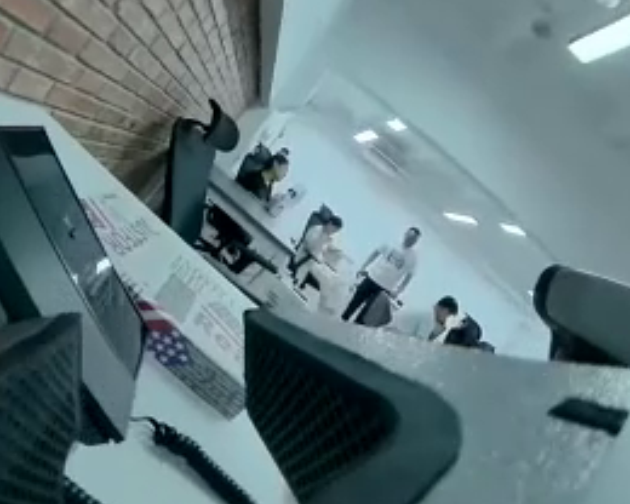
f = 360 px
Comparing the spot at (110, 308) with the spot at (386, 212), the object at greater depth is the spot at (386, 212).
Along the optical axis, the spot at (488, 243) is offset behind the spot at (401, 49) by 7.2 ft.
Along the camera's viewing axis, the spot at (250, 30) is 4.6 ft out.
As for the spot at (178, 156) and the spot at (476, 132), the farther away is the spot at (476, 132).
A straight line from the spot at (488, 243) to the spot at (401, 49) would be 10.1 ft long.
